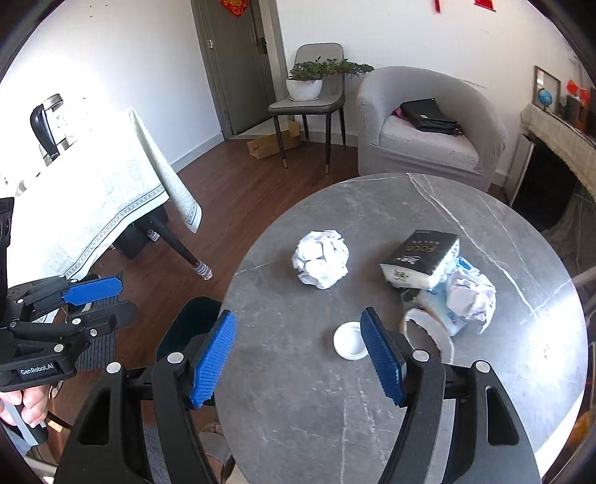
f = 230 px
What distance separates the surface at (190, 129) from the camera? In inches, please. Reply in plain English. From where the picture was taken, the surface at (190, 129) is about 68 inches away.
Estimate the distance that separates the surface at (329, 212) and the surface at (193, 215). In inches, please. Reply in plain English. distance from the surface at (329, 212) to the surface at (193, 215) is roughly 19 inches
Let me know the depth of the surface at (193, 215). In inches, please. Reply in plain English. The distance between the lens and the surface at (193, 215) is 25 inches.
